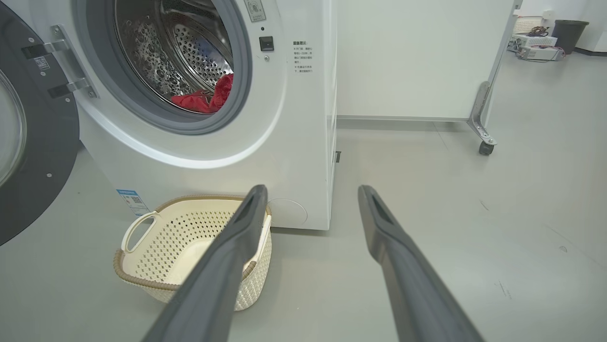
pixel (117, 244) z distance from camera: 0.64 metres
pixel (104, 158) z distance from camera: 0.54 metres
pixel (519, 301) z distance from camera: 0.45 metres
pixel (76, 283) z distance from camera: 0.54 metres
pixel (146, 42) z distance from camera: 0.63 metres
